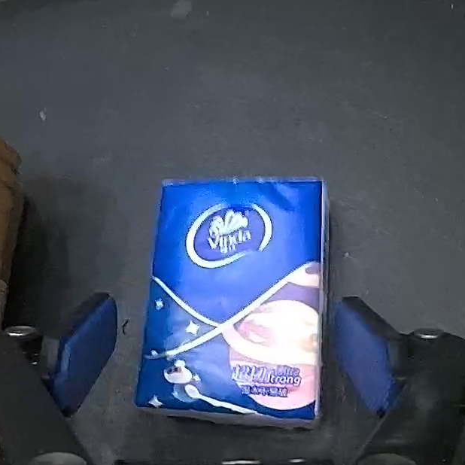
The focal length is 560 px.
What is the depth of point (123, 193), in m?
0.19
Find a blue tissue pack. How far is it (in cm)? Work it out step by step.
Location: (237, 302)
Endpoints: (150, 288), (325, 304)
Apparent size = √((325 - 150)² + (304 - 288)²) = 176 px
Physical size ≈ 4.2 cm
Depth = focal length · physical size / apparent size = 560 · 4.2 / 176 = 13.4 cm
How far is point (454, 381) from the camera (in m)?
0.08
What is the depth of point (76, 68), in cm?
22.8
